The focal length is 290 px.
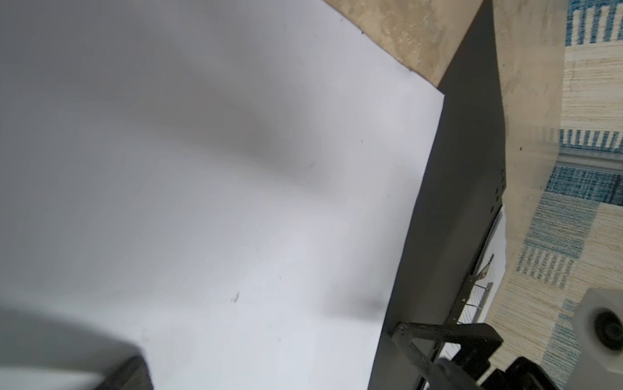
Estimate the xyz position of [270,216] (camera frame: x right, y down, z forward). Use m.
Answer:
(-0.015, 0.008, 0.106)

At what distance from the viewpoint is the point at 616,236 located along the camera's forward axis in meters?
0.66

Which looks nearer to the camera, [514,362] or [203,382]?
[203,382]

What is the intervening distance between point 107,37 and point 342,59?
0.08 metres

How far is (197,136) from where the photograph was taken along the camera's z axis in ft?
0.26

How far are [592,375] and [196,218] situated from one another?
0.806 ft

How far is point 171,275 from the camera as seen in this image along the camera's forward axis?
0.274 ft

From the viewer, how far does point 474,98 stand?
214 mm

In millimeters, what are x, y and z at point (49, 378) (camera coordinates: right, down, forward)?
(-66, 43, 67)

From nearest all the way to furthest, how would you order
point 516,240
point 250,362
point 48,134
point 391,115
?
point 48,134, point 250,362, point 391,115, point 516,240

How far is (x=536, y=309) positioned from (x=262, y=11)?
863mm

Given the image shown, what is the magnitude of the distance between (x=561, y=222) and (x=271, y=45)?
2.880ft

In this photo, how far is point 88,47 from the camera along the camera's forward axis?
59mm

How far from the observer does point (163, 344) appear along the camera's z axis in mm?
87

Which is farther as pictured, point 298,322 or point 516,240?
point 516,240

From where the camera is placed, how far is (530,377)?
0.21m

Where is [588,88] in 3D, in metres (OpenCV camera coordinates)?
(0.480, -0.171, 0.545)

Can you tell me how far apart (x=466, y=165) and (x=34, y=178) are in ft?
0.83

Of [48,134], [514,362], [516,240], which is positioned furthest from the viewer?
[516,240]

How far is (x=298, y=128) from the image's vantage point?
0.344 ft

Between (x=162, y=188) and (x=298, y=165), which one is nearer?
(x=162, y=188)

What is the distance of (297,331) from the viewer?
135 mm

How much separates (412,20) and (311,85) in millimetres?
67
